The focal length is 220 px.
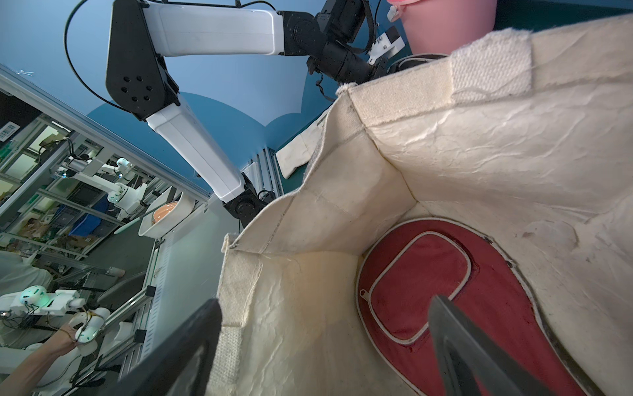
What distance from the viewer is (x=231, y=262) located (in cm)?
17.9

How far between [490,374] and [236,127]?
805 mm

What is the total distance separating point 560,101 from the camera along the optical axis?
0.427ft

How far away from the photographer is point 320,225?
223mm

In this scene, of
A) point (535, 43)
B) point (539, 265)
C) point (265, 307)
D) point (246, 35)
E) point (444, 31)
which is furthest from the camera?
point (444, 31)

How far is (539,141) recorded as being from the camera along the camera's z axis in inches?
5.84

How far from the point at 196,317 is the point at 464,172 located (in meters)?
0.22

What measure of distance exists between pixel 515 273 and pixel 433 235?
9.7cm

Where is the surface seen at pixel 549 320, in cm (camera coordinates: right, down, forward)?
(24.4, 12.8, 23.1)

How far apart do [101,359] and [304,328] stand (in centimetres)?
86.3

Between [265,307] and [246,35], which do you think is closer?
[265,307]

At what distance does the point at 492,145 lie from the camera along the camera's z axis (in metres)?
0.16

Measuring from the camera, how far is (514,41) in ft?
0.40

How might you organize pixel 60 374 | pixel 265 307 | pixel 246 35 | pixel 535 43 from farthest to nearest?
pixel 60 374
pixel 246 35
pixel 265 307
pixel 535 43

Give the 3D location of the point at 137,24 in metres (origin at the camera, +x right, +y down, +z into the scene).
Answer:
(-0.199, -0.171, 0.246)

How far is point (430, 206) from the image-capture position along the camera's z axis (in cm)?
35.1

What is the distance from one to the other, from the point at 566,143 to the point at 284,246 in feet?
0.71

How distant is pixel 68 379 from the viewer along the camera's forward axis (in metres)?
0.70

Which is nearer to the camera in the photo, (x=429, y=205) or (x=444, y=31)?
(x=429, y=205)

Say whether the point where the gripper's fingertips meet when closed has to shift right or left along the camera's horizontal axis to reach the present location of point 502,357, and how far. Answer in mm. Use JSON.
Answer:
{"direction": "right", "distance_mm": 51}

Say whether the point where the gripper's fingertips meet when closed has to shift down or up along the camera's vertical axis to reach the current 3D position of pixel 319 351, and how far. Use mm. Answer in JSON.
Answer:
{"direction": "down", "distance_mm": 117}

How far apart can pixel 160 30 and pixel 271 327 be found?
0.34 m

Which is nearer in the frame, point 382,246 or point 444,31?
point 382,246

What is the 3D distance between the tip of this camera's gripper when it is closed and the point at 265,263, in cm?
11.1

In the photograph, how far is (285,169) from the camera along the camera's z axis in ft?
2.22

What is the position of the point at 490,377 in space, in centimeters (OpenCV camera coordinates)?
(4.8, 4.8, 6.0)

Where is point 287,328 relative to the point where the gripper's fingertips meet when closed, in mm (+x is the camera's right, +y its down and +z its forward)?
(-27, 71, 113)
